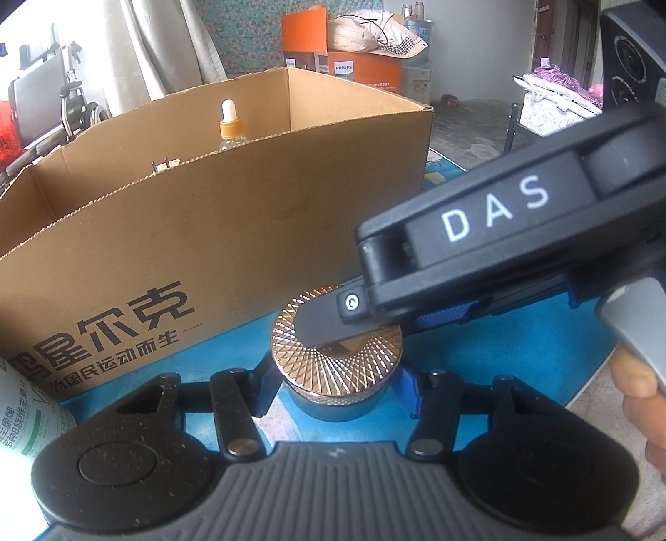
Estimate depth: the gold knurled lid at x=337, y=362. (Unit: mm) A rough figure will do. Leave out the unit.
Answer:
116
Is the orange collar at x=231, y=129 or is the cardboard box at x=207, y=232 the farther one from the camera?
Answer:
orange collar
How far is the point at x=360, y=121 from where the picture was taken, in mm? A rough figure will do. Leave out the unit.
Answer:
139
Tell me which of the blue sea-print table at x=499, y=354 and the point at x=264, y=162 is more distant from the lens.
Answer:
blue sea-print table at x=499, y=354
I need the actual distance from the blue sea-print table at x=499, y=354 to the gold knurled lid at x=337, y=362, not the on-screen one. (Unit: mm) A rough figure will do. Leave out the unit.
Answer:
122
